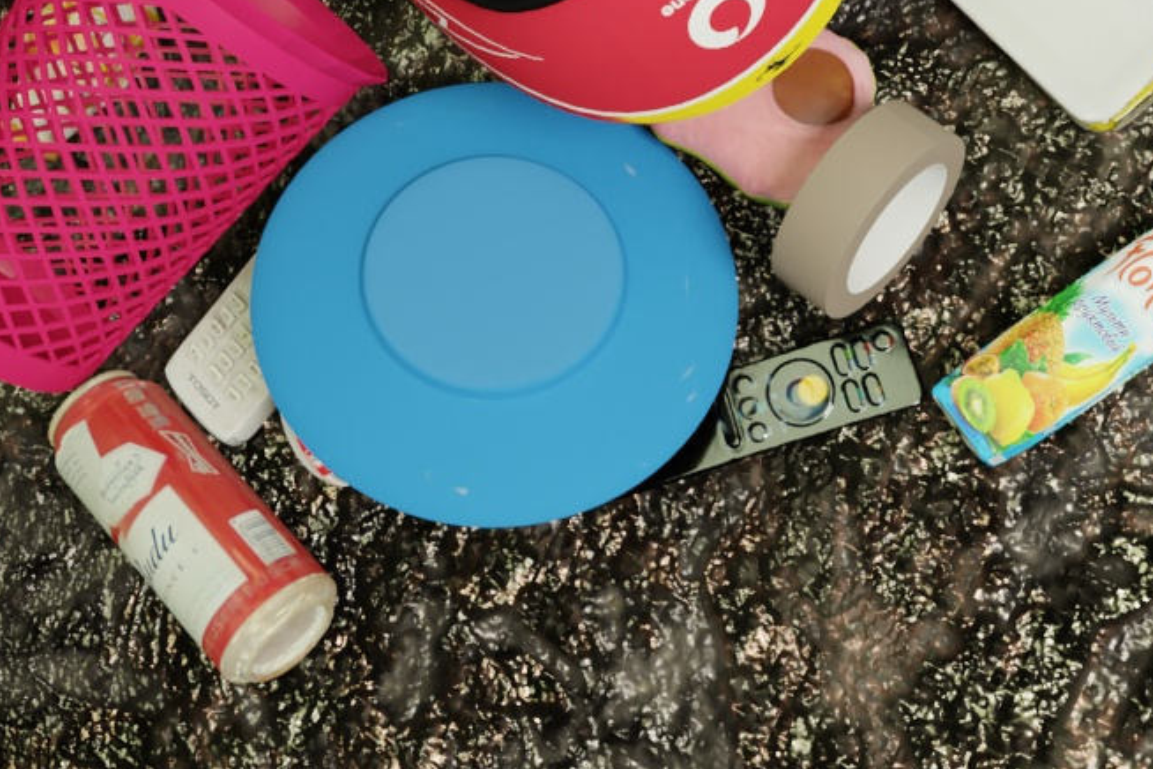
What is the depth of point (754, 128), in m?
0.722
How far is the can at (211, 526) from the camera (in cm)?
80.1
